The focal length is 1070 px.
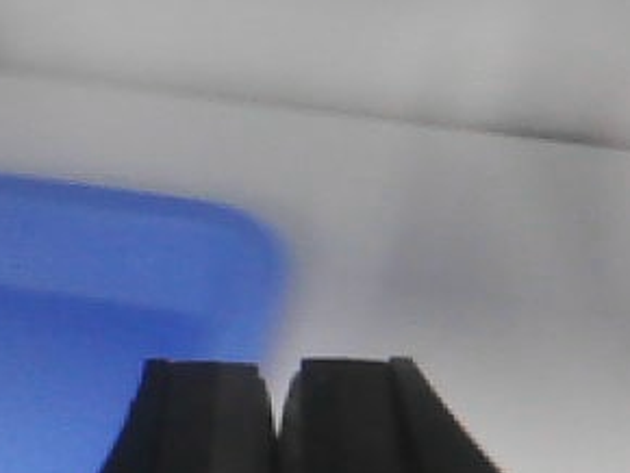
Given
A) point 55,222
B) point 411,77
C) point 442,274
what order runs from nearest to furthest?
point 55,222 < point 442,274 < point 411,77

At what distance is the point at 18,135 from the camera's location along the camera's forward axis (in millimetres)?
459

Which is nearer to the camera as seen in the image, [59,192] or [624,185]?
[59,192]

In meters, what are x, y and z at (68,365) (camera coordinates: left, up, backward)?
(0.076, -0.040, -0.335)

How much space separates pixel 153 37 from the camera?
494 mm

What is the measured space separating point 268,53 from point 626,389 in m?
0.23

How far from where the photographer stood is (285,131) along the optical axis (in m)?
0.47

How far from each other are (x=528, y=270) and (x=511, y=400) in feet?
0.23

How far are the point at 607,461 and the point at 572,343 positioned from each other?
0.05 m

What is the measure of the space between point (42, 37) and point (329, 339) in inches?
9.41

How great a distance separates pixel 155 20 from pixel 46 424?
0.761ft

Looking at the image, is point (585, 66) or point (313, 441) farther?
point (585, 66)

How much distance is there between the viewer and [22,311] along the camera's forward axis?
356 millimetres

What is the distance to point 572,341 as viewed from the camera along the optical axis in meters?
0.36

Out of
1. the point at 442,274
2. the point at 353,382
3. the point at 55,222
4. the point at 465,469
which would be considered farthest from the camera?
the point at 442,274

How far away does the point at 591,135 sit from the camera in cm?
47.3

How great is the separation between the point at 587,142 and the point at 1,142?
25.5 centimetres

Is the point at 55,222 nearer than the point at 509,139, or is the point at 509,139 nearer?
the point at 55,222

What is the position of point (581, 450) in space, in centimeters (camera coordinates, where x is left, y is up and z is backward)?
(-7.7, -6.2, -32.2)

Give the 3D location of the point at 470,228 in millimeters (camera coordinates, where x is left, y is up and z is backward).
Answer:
(-59, 3, -412)

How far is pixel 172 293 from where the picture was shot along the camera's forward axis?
35.7cm

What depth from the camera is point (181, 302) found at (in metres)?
0.36

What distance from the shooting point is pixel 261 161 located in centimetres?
44.8
